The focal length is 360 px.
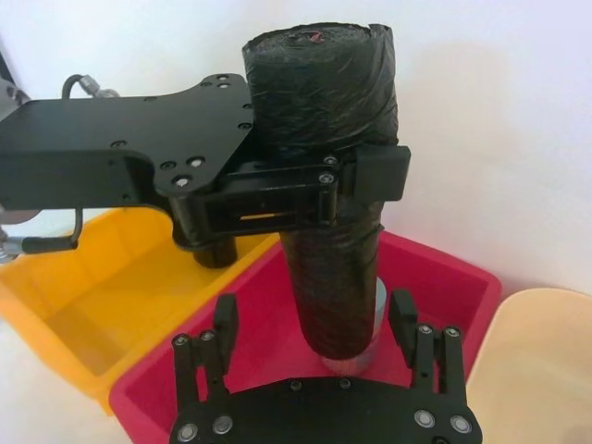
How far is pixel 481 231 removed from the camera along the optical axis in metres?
0.285

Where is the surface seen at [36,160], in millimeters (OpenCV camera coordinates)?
(-86, -20, 118)

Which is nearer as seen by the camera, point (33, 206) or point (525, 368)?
point (33, 206)

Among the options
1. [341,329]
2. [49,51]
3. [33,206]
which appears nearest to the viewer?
[33,206]

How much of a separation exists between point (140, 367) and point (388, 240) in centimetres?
22.3

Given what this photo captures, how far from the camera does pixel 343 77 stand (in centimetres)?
10.5

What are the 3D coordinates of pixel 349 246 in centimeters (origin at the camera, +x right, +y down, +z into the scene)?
(2.0, 1.0, 14.3)

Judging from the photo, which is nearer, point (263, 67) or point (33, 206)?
point (263, 67)

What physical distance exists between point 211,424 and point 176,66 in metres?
0.392

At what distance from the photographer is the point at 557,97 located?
0.208 meters

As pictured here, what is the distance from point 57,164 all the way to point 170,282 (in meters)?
0.286

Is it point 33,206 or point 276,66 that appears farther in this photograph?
point 33,206

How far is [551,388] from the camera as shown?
0.281m

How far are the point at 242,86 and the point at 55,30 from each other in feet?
1.687

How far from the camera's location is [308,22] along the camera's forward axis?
287mm

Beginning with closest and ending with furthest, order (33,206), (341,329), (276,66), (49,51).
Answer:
(276,66) < (33,206) < (341,329) < (49,51)

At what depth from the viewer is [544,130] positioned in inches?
8.72

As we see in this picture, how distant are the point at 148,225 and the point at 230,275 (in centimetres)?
16.5

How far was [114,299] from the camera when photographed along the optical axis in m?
0.373

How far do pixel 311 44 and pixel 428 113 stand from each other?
0.181 metres

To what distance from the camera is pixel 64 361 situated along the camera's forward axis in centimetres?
24.0

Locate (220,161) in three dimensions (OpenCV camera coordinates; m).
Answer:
(-0.023, -0.019, 0.111)

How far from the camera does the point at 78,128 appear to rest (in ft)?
0.425
